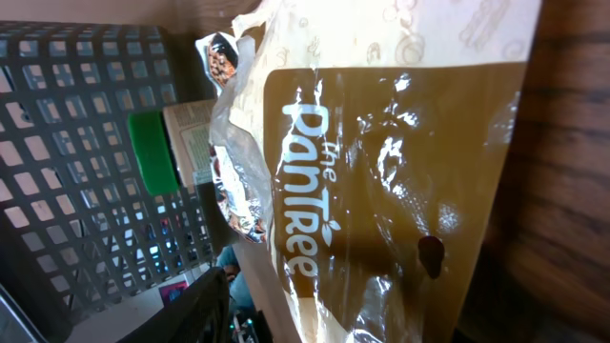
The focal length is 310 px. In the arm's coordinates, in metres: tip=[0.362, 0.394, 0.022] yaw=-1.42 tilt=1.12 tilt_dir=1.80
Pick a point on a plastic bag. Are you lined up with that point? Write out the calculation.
Plastic bag: at (374, 99)
Going straight down, the gripper lands at: (311, 280)
Offset right in the picture ~ 0.004 m
Offset up in the picture ~ 0.056 m
Picture right, in the arm's axes = (cos(yaw), sin(yaw)) = (cos(-1.42), sin(-1.42)) = (0.150, -0.989)
Picture up, in the arm's axes = (-sin(yaw), cos(yaw)) = (0.989, 0.150)
Move = offset right * picture right + offset up * picture up = 0.004 * (0.150, -0.989) + 0.056 * (0.989, 0.150) = (0.056, 0.004) m
New position = tip + move = (0.362, 0.394) + (0.056, 0.004) = (0.418, 0.398) m
Length of the move = sqrt(0.056**2 + 0.004**2) = 0.056 m
Lined up (within 0.02 m)? 0.056 >= 0.02, so no
